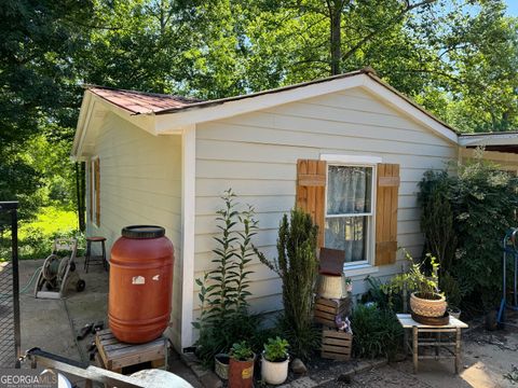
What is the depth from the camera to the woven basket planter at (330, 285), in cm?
396.9
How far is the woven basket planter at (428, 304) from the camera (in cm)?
368.8
